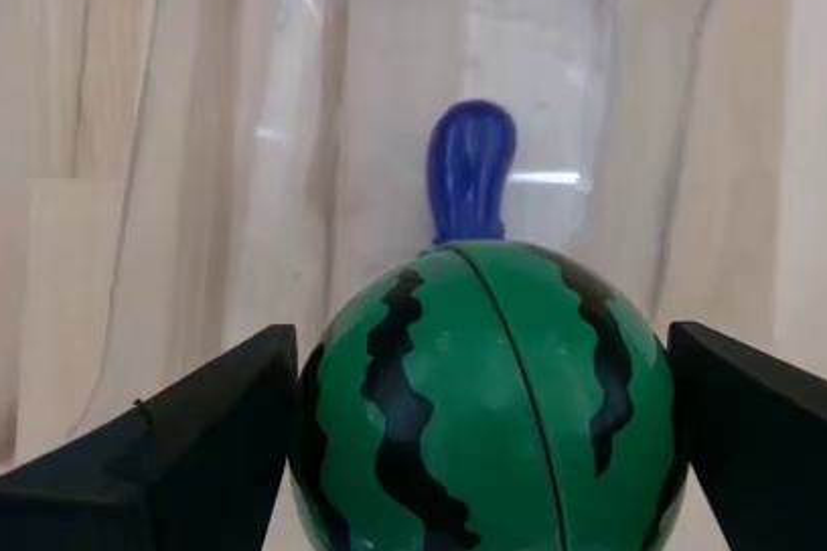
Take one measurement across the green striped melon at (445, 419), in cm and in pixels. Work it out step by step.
Real size ≈ 4.9 cm
Edge pixels: (298, 419), (673, 419)
Apparent size = 673 − 298 = 375 px
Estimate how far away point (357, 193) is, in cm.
25.2
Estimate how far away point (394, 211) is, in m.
0.251
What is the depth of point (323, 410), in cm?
8.5
